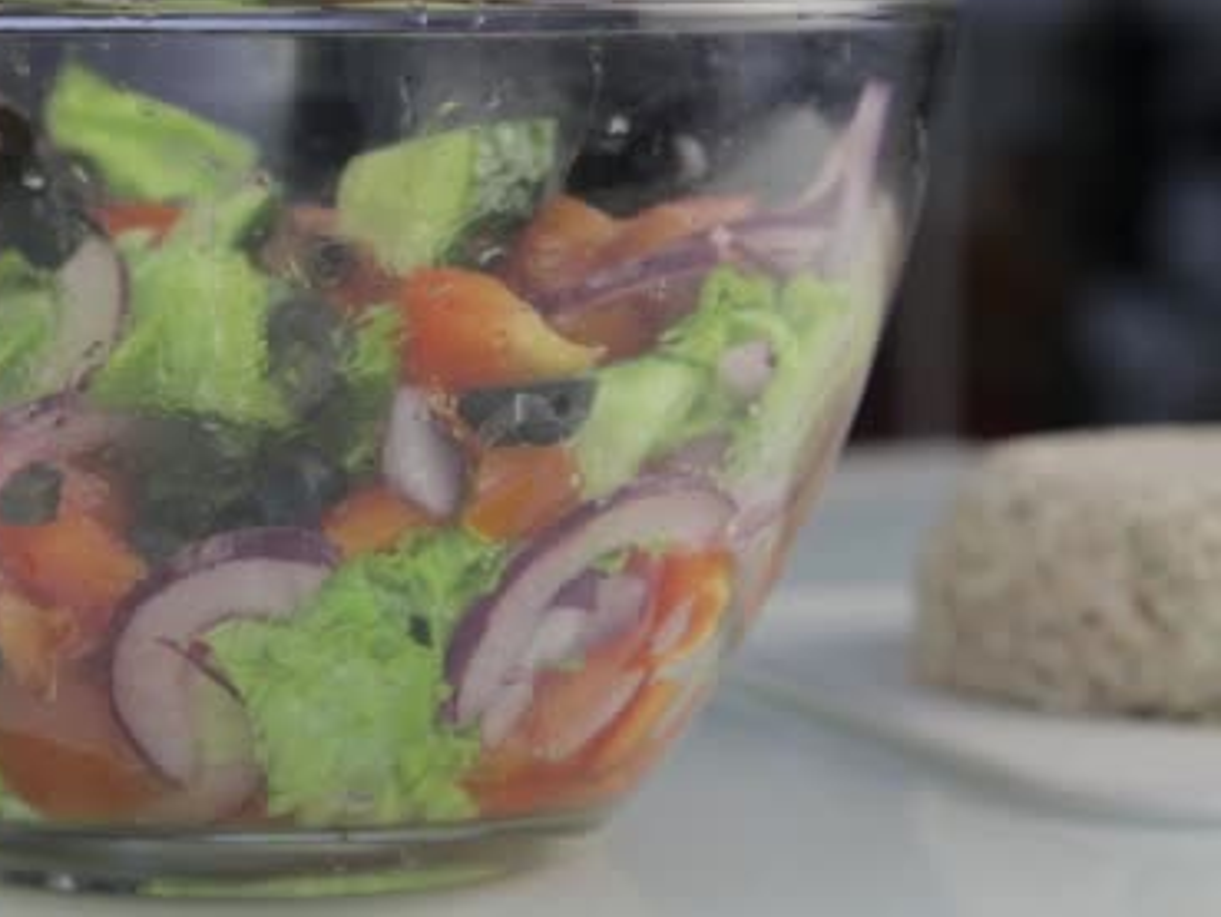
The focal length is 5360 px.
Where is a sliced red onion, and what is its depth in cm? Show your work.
Position in the image: (550, 571)
Opposite edges: (448, 710), (703, 481)
Size in the image = √((703 - 448)² + (710 - 481)²) = 343 px
True size ≈ 5.3 cm
Distance from the camera = focal length · true size / size in the image = 5360 · 5.3 / 343 = 82.8 cm
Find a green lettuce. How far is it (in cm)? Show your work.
Position in the image: (362, 686)
Opposite edges: (306, 822), (428, 531)
Size in the image = √((428 - 306)² + (822 - 531)²) = 316 px
True size ≈ 4.8 cm
Distance from the camera = focal length · true size / size in the image = 5360 · 4.8 / 316 = 81.4 cm
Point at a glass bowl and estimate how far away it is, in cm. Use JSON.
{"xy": [226, 392], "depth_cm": 80.2}
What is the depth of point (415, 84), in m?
0.80
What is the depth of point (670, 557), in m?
0.84
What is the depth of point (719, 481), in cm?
84.7
